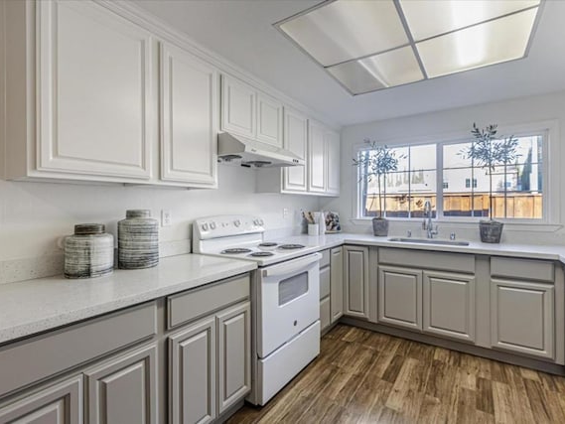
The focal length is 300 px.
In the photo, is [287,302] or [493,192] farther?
[493,192]

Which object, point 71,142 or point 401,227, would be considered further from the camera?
point 401,227

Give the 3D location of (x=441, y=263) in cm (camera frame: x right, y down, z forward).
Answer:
(138, 45, 252)

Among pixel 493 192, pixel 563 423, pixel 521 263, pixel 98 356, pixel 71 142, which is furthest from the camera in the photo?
pixel 493 192

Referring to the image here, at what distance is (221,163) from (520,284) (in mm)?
2538

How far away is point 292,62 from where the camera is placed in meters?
2.09

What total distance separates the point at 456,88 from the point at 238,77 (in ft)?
6.05

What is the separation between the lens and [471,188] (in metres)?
3.02

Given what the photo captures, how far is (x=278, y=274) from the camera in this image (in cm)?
192

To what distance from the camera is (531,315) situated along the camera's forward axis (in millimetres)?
2161

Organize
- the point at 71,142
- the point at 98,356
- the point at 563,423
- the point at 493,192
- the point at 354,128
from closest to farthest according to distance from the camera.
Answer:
the point at 98,356
the point at 71,142
the point at 563,423
the point at 493,192
the point at 354,128

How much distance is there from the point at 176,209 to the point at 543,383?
2.91 m

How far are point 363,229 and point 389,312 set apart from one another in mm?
1105

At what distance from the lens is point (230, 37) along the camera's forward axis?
5.94ft

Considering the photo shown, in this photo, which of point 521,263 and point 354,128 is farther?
point 354,128

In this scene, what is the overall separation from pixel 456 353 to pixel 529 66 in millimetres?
2336

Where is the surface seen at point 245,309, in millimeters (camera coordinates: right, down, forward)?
(-219, 588, 1789)

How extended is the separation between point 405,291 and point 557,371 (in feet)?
3.84

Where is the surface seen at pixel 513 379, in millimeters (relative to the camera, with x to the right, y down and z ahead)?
(1692, 1226, 2101)

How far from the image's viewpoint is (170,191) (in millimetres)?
2098

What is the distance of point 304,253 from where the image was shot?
7.55 ft

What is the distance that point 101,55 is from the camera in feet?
4.63

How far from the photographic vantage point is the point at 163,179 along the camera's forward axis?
5.61ft
